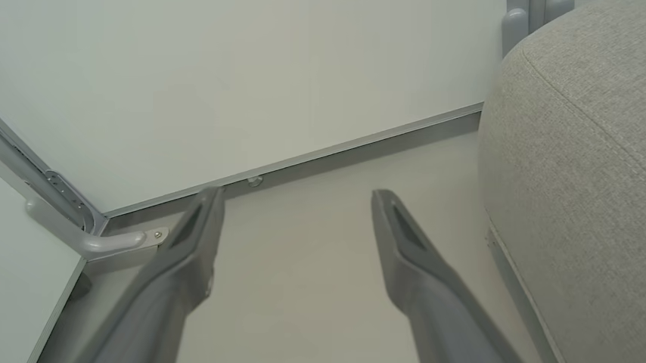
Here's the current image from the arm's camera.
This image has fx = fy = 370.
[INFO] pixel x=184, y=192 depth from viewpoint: 33 inches
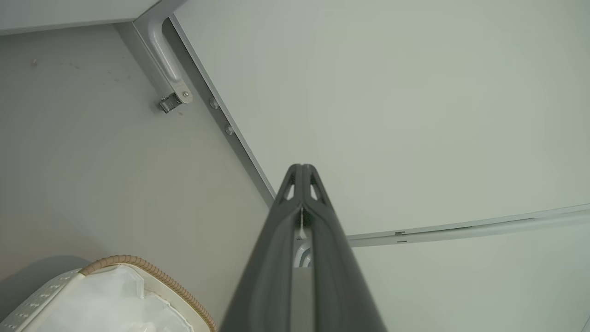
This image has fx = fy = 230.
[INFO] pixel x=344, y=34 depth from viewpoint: 21 inches
